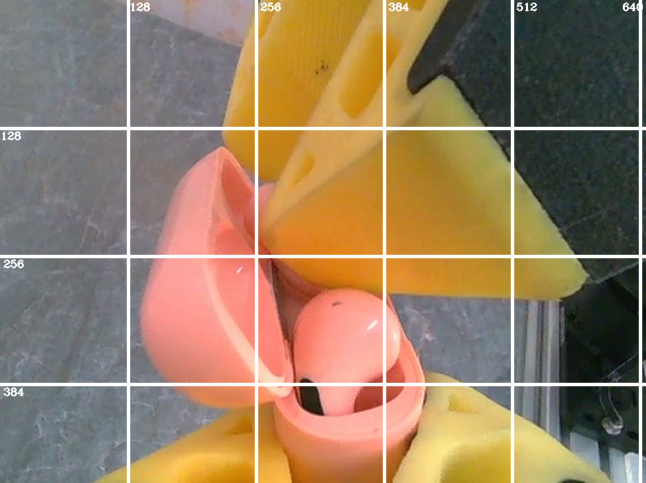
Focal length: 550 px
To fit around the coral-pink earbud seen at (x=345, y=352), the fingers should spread 1.4 cm.
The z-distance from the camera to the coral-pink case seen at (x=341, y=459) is 7.1 cm.
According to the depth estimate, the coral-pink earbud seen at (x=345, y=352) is 7.4 cm from the camera.
